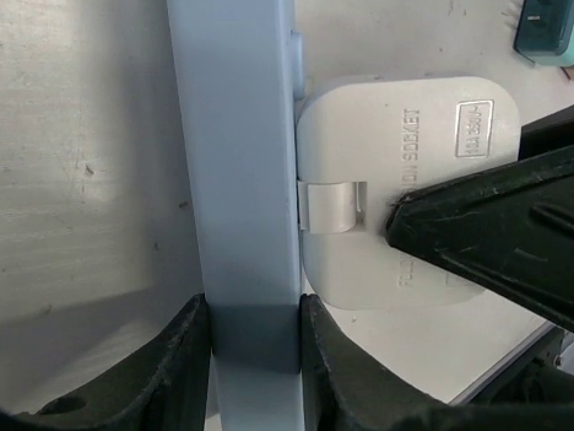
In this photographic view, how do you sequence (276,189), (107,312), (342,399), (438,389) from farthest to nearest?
(438,389) > (107,312) > (276,189) > (342,399)

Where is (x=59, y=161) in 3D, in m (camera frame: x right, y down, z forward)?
(-0.058, -0.014, 0.121)

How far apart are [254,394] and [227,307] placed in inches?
1.22

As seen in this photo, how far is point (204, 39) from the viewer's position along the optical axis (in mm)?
107

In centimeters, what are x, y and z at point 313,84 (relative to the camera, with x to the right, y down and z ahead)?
(1.0, -4.8, 17.5)

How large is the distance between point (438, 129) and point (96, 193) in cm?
9.1

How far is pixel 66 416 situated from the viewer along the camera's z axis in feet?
0.213

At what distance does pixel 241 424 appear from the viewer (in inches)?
5.78

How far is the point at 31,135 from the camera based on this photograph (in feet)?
0.377

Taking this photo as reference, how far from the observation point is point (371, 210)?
0.127 meters

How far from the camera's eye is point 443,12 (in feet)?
0.738

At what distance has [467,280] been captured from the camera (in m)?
0.136

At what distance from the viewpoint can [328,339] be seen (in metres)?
0.105

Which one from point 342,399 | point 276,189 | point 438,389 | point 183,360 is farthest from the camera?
point 438,389

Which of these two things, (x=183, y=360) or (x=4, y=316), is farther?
(x=4, y=316)

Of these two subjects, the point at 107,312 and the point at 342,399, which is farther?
the point at 107,312

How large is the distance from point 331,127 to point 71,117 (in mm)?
66

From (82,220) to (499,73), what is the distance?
25.1 centimetres

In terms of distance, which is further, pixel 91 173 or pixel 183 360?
pixel 91 173

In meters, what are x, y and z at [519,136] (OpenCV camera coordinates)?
(0.058, -0.020, 0.119)

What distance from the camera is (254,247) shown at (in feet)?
0.411

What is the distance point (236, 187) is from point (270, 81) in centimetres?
2.7

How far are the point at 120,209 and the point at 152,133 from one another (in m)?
0.023
